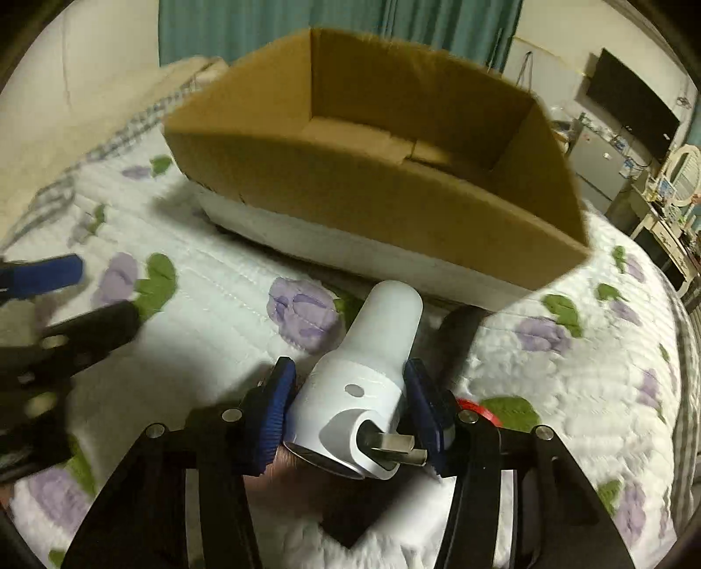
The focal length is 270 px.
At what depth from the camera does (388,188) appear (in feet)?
0.312

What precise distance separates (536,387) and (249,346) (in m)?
0.166

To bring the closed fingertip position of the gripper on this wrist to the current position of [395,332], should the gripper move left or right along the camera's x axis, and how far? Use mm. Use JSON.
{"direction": "right", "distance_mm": 19}

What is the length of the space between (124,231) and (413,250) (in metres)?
0.194

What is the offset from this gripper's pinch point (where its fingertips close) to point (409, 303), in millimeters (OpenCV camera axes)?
(30, -31, 11)

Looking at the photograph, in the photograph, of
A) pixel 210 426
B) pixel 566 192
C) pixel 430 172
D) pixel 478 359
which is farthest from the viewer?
pixel 478 359

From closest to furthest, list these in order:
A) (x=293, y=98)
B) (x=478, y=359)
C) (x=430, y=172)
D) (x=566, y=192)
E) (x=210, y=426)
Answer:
(x=210, y=426), (x=430, y=172), (x=566, y=192), (x=478, y=359), (x=293, y=98)

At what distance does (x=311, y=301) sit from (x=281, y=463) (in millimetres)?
91

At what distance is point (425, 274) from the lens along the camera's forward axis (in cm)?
13.9

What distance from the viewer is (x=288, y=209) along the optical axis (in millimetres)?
122

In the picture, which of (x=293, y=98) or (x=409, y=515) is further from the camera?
(x=293, y=98)

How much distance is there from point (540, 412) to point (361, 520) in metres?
0.111

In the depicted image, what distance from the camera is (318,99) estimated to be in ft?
0.746

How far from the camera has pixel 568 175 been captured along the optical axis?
0.351 feet

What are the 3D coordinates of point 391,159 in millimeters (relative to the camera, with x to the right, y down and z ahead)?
(14, -47, 86)

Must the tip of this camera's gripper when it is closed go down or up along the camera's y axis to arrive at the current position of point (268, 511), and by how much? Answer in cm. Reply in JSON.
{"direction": "down", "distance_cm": 6.5}

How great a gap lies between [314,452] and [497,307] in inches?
5.36

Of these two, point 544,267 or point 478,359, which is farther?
point 478,359

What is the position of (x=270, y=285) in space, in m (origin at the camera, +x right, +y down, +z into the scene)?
(-0.046, -0.005, 0.152)

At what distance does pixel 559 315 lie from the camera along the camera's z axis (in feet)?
0.541

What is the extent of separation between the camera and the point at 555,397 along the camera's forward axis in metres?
0.116

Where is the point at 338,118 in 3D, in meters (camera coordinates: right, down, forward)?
(-0.013, -0.189, 0.247)

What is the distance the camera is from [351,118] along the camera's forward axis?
24.4 centimetres

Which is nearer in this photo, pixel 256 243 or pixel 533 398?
pixel 533 398

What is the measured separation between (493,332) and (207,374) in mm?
183

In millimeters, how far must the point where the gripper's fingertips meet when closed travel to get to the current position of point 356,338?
20

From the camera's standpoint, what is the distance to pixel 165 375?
108 mm
